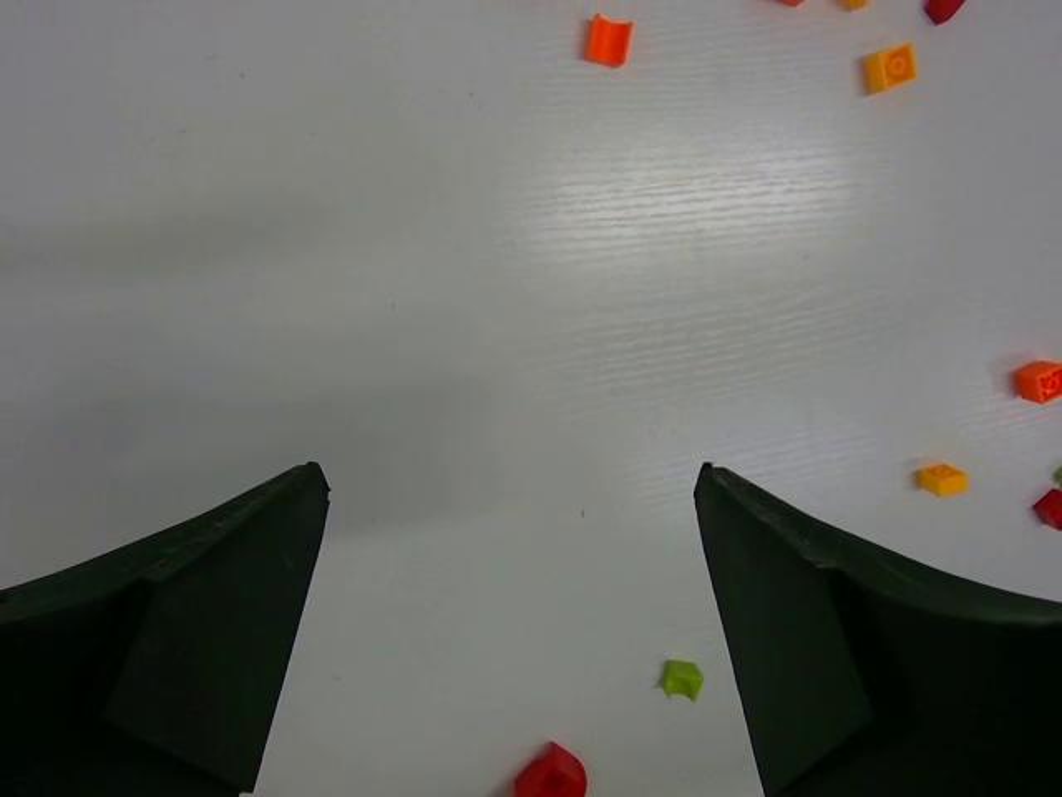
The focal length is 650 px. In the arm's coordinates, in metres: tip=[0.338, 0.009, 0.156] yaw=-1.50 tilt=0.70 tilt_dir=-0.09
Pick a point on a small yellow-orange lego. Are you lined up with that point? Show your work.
Small yellow-orange lego: pixel (890, 67)
Where the gripper would land if lowered straight down: (477, 380)
Error right in the image ≈ 0.182 m
Error up in the image ≈ 0.135 m
Image right, in the arm's axes = (cos(yaw), sin(yaw)) = (cos(-1.50), sin(-1.50)) = (0.071, -0.997)
Image up, in the arm's axes = (-sin(yaw), cos(yaw)) = (0.997, 0.071)
Move = error right × image right + error up × image up = 0.182 × (0.071, -0.997) + 0.135 × (0.997, 0.071) = (0.148, -0.172) m
New position = tip + move = (0.338, 0.009) + (0.148, -0.172) = (0.486, -0.163) m
Distance to move = √(0.148² + (-0.172)²) = 0.227 m
Lined up (within 0.02 m)? 0.227 ≥ 0.02, so no
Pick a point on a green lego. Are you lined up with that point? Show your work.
Green lego: pixel (684, 679)
Where the gripper would land if lowered straight down: (477, 380)
Error right in the image ≈ 0.105 m
Error up in the image ≈ -0.163 m
Image right, in the arm's axes = (cos(yaw), sin(yaw)) = (cos(-1.50), sin(-1.50)) = (0.071, -0.997)
Image up, in the arm's axes = (-sin(yaw), cos(yaw)) = (0.997, 0.071)
Move = error right × image right + error up × image up = 0.105 × (0.071, -0.997) + (-0.163) × (0.997, 0.071) = (-0.155, -0.116) m
New position = tip + move = (0.338, 0.009) + (-0.155, -0.116) = (0.183, -0.107) m
Distance to move = √((-0.155)² + (-0.116)²) = 0.194 m
Lined up (within 0.02 m)? 0.194 ≥ 0.02, so no
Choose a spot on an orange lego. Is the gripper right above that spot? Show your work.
Orange lego: pixel (609, 37)
Where the gripper would land if lowered straight down: (477, 380)
Error right in the image ≈ 0.057 m
Error up in the image ≈ 0.142 m
Image right, in the arm's axes = (cos(yaw), sin(yaw)) = (cos(-1.50), sin(-1.50)) = (0.071, -0.997)
Image up, in the arm's axes = (-sin(yaw), cos(yaw)) = (0.997, 0.071)
Move = error right × image right + error up × image up = 0.057 × (0.071, -0.997) + 0.142 × (0.997, 0.071) = (0.146, -0.047) m
New position = tip + move = (0.338, 0.009) + (0.146, -0.047) = (0.484, -0.038) m
Distance to move = √(0.146² + (-0.047)²) = 0.153 m
Lined up (within 0.02 m)? 0.153 ≥ 0.02, so no
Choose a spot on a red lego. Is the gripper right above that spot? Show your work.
Red lego: pixel (555, 772)
Where the gripper would land if lowered straight down: (477, 380)
Error right in the image ≈ 0.035 m
Error up in the image ≈ -0.209 m
Image right, in the arm's axes = (cos(yaw), sin(yaw)) = (cos(-1.50), sin(-1.50)) = (0.071, -0.997)
Image up, in the arm's axes = (-sin(yaw), cos(yaw)) = (0.997, 0.071)
Move = error right × image right + error up × image up = 0.035 × (0.071, -0.997) + (-0.209) × (0.997, 0.071) = (-0.206, -0.050) m
New position = tip + move = (0.338, 0.009) + (-0.206, -0.050) = (0.132, -0.041) m
Distance to move = √((-0.206)² + (-0.050)²) = 0.212 m
Lined up (within 0.02 m)? 0.212 ≥ 0.02, so no
